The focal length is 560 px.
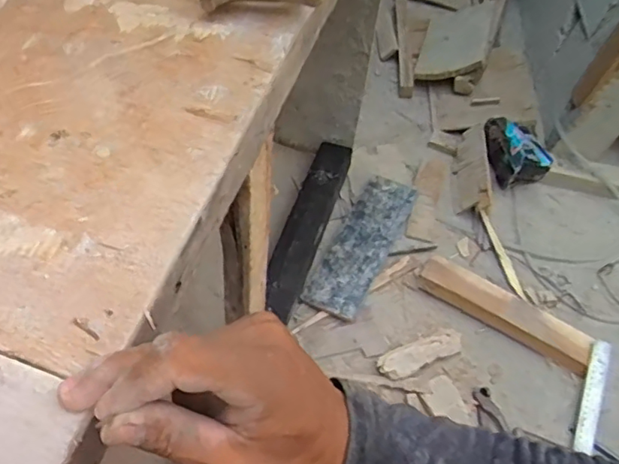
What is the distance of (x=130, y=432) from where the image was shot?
243 millimetres

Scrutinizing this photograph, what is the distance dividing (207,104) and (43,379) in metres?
0.216

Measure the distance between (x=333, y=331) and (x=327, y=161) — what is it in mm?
353

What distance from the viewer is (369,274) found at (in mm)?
1038

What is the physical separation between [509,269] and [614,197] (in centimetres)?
29.6

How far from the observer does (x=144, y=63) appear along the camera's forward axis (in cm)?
41.7

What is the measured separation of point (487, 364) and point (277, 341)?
78.6 centimetres

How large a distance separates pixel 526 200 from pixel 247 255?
834 mm

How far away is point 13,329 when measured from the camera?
0.282 m

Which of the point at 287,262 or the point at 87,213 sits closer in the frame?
the point at 87,213

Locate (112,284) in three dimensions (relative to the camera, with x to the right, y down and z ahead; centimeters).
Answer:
(-11.0, 3.0, 30.2)

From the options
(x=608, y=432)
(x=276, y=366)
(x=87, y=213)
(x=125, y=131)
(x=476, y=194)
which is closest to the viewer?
(x=276, y=366)

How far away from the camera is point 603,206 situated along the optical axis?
120.0 centimetres

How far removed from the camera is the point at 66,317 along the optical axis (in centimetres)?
28.9

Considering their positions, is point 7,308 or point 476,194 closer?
point 7,308

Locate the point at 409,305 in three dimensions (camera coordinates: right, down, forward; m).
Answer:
(0.173, 0.130, 1.015)

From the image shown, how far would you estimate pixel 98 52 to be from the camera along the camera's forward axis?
1.394 feet

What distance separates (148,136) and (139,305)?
132 mm

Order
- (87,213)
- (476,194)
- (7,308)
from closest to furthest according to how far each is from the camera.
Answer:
1. (7,308)
2. (87,213)
3. (476,194)

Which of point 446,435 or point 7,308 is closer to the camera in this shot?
point 7,308

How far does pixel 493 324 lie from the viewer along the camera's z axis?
100.1 centimetres

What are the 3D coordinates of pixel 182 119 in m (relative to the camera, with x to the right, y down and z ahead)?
(-0.089, -0.078, 0.384)

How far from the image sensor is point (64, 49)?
0.427 metres
